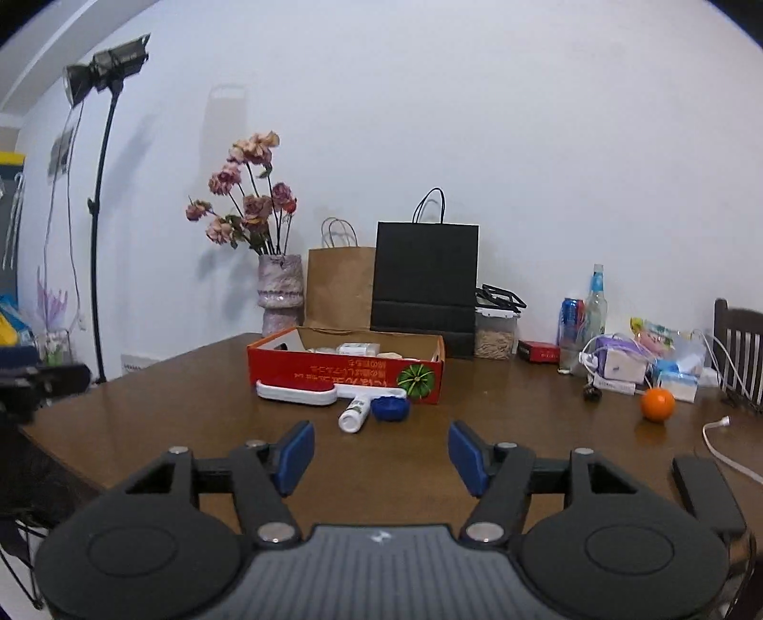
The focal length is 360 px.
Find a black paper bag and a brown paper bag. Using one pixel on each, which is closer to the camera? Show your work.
Black paper bag: at (425, 270), depth: about 84.4 cm
Brown paper bag: at (340, 274), depth: about 94.3 cm
Depths: 84.4 < 94.3
Answer: black paper bag
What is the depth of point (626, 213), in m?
0.781
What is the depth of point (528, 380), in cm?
69.2
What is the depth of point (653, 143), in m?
0.703
